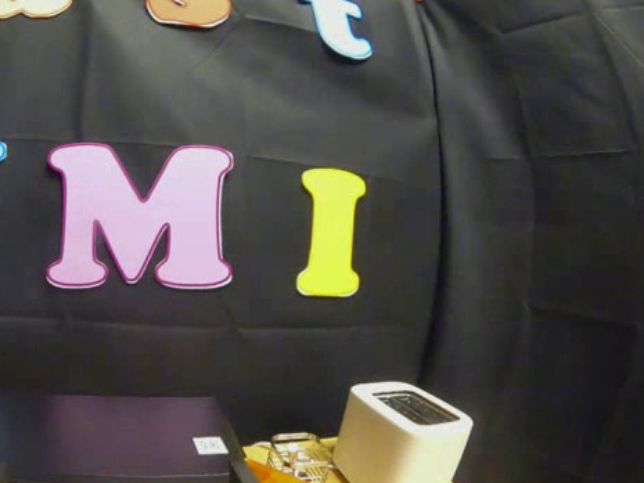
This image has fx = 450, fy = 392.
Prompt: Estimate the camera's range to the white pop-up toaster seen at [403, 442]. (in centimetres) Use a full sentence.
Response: Relative to the camera, the white pop-up toaster seen at [403, 442] sits at a depth of 54 cm.

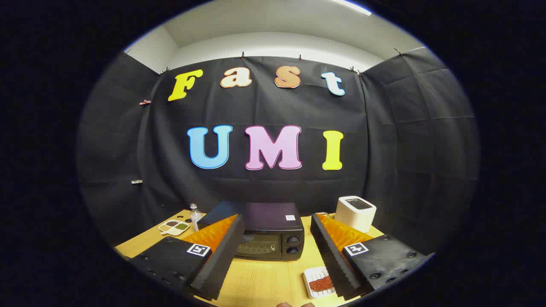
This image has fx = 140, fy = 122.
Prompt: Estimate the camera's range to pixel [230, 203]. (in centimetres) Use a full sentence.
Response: Relative to the camera, pixel [230, 203] sits at a depth of 54 cm.

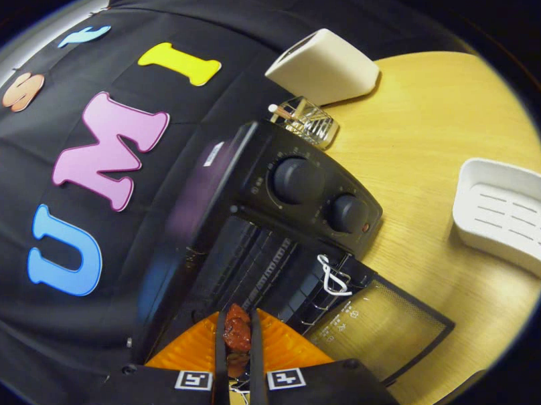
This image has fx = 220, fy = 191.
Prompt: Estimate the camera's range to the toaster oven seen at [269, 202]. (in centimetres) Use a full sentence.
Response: Relative to the camera, the toaster oven seen at [269, 202] sits at a depth of 15 cm.

